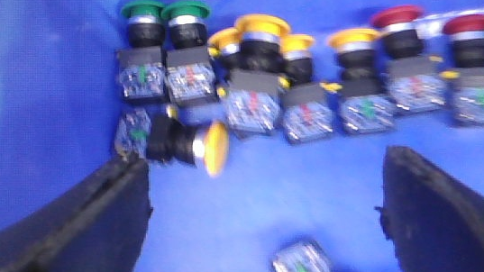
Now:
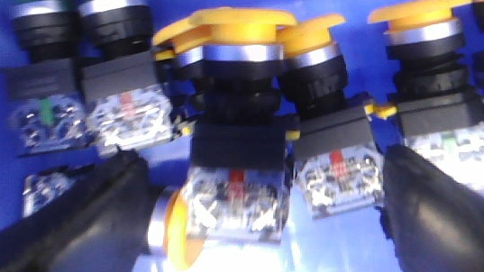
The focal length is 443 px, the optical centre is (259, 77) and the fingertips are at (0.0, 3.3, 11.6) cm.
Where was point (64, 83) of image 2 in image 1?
[155, 58]
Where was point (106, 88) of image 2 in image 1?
[179, 62]
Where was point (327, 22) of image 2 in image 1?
[304, 37]
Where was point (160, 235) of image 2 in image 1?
[202, 151]
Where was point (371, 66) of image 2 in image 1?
[325, 74]
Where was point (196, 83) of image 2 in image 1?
[229, 66]
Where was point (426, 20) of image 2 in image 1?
[356, 40]
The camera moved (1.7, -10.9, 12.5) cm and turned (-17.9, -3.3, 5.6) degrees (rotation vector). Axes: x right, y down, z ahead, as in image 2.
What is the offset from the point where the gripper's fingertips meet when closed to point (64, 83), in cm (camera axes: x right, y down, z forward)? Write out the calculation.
Same point in image 1: (155, 58)
Lens distortion: small
With the camera's turn undone = (155, 58) rotated by (17.9, 3.3, -5.6) degrees = (168, -76)
Parallax in y = -76 - 83 = -159 px
Pixels from centre = -76 - 77 = -153 px
Depth = (focal length * move down - pixels from centre * move ahead) / parallax = (443 * (-10.9) - (-153) * 12.5) / (-159) = (-4828.7 - (-1912.5)) / (-159) = -2916.2 / (-159) = 18.3 cm
Right of the camera = (x - centre x) * depth / focal length = (64 - 259) * 18.3 / 443 = -8.1 cm
Down from the camera = (y - centre y) * depth / focal length = (83 - 77) * 18.3 / 443 = 0.2 cm
Offset = (right, down, depth) - fingertips = (-8.1, 0.2, 18.3) - (0.0, 3.3, 11.6) = (-8.1, -3.1, 6.7) cm
Between the fingers? no
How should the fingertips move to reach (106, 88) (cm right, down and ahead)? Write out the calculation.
Same point in image 1: (179, 62)
Lens distortion: small
With the camera's turn undone = (179, 62) rotated by (17.9, 3.3, -5.6) degrees = (193, -75)
Parallax in y = -75 - 88 = -163 px
Pixels from centre = -75 - 77 = -152 px
Depth = (focal length * move down - pixels from centre * move ahead) / parallax = (443 * (-10.9) - (-152) * 12.5) / (-163) = (-4828.7 - (-1900)) / (-163) = -2928.7 / (-163) = 18.0 cm
Right of the camera = (x - centre x) * depth / focal length = (106 - 259) * 18.0 / 443 = -6.2 cm
Down from the camera = (y - centre y) * depth / focal length = (88 - 77) * 18.0 / 443 = 0.4 cm
Offset = (right, down, depth) - fingertips = (-6.2, 0.4, 18.0) - (0.0, 3.3, 11.6) = (-6.2, -2.9, 6.4) cm
Between the fingers? no
